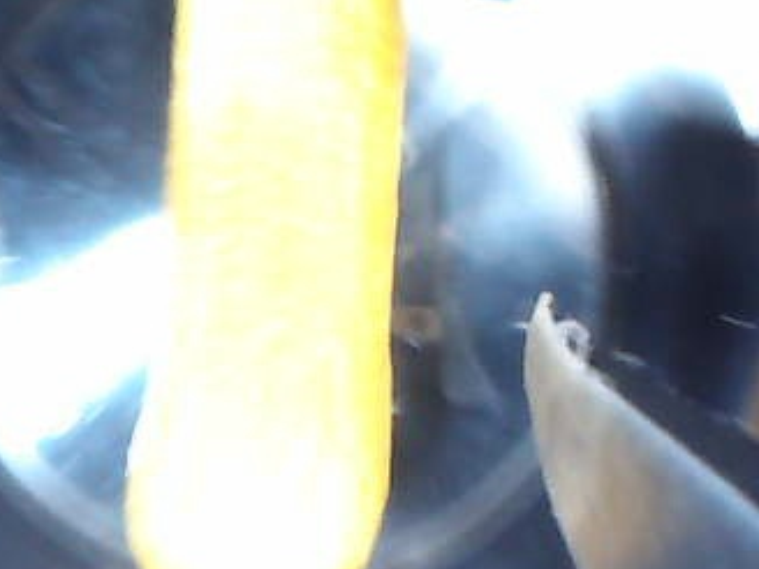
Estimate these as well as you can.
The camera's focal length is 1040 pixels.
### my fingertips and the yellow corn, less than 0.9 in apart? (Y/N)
N.

